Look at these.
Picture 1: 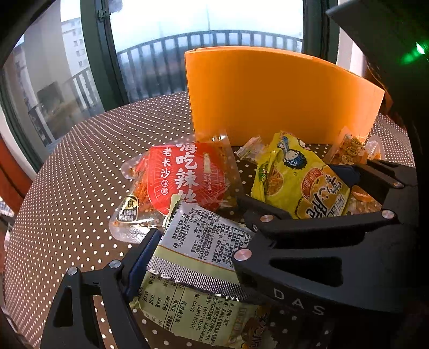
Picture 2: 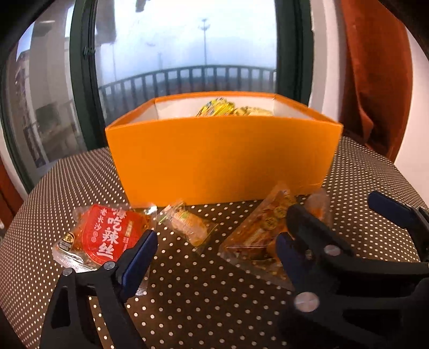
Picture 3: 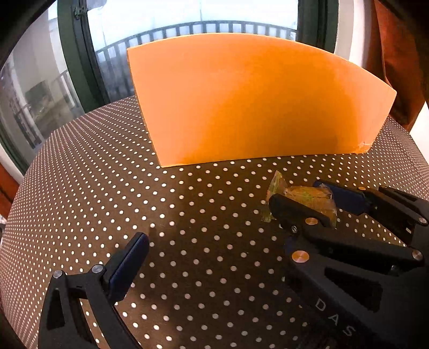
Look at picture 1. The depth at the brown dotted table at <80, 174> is 194 mm.
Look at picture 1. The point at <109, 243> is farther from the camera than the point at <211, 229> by 40 mm.
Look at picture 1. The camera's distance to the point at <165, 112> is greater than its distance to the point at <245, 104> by 144 mm.
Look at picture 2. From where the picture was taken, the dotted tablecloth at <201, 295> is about 122 mm away.
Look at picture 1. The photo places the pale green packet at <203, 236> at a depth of 82 mm.
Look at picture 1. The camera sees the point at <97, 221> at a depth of 141 mm.
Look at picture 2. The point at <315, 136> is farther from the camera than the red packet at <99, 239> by 34 mm.
